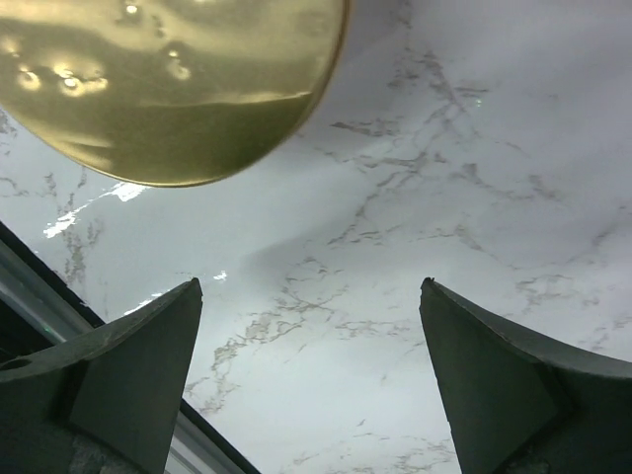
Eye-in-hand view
[request] Would the gripper have to move left or right to meet the round gold metal lid at x=159, y=93?
[reply] Left
